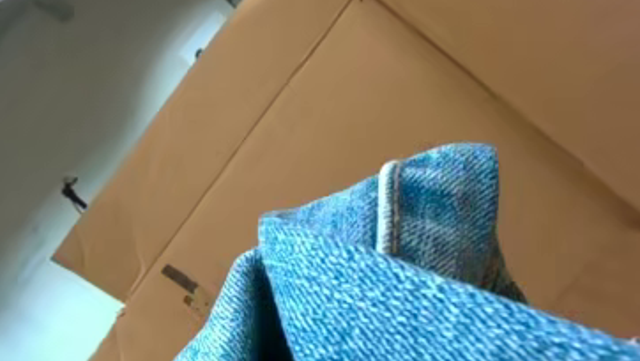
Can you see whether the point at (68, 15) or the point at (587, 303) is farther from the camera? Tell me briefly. That's the point at (68, 15).
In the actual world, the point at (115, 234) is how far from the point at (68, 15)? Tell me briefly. About 2.91 metres apart.
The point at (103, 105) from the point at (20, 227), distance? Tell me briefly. About 0.91 metres, straight-line.
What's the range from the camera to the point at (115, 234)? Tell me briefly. Depth: 0.91 metres.
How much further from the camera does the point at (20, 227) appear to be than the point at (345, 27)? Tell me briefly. 2.32 metres behind.
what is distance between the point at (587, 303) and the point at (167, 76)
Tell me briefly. It comes to 2.88 metres.
